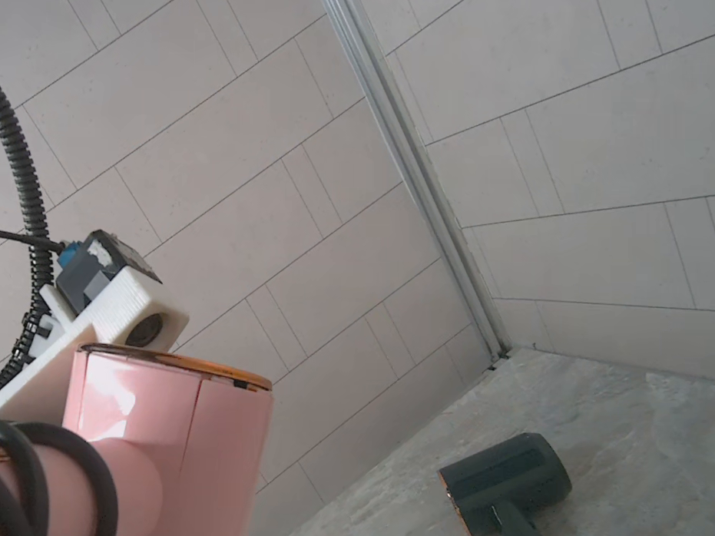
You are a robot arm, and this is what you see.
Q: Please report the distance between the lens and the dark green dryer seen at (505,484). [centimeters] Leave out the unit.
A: 57.4
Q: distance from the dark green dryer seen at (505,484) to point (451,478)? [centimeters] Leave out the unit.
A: 5.3
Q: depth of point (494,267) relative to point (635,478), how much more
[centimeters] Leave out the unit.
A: 30.9
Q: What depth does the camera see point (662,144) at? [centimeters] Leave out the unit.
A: 61.9
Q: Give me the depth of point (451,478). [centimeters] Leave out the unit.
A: 58.9
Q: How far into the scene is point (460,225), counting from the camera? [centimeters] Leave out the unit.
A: 90.6
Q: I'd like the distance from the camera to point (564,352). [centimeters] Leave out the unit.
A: 87.3
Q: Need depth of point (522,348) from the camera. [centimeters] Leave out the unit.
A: 90.0
